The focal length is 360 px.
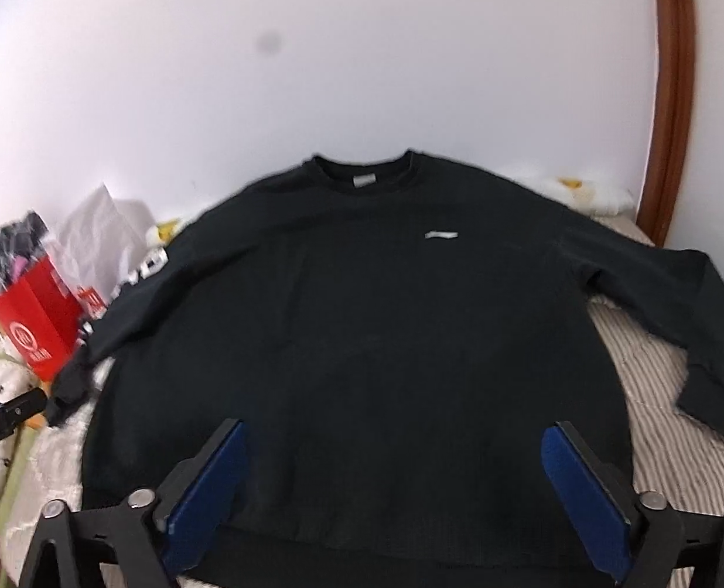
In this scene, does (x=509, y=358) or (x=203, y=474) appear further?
(x=509, y=358)

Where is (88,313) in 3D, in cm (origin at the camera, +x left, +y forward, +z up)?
(64.0, 66.8, -3.1)

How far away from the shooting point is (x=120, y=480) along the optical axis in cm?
26.0

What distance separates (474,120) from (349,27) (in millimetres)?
272

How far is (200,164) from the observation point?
62.6cm

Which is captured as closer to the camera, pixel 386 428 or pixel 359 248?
pixel 386 428

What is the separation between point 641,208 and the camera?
56.0cm

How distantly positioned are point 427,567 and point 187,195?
0.727 metres

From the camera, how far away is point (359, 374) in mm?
323

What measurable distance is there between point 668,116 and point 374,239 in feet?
1.930

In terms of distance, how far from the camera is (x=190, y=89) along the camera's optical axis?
1.770ft

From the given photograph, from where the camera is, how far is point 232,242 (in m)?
0.575

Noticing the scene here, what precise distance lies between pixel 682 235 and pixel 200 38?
0.941 meters

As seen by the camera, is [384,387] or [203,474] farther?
[384,387]

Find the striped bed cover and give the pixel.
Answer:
[701,450]

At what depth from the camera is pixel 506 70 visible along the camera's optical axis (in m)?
0.508

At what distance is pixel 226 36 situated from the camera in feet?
1.595

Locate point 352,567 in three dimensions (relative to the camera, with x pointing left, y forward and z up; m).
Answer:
(0.010, 0.187, -0.175)
